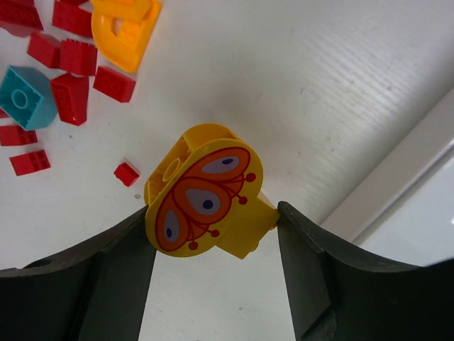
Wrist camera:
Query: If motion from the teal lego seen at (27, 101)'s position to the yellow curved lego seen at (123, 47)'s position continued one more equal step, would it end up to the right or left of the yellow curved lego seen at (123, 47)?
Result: right
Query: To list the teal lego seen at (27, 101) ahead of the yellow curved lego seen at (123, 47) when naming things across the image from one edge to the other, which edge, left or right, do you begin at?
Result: left
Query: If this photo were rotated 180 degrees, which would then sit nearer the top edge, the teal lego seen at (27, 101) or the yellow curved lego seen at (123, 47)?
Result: the teal lego
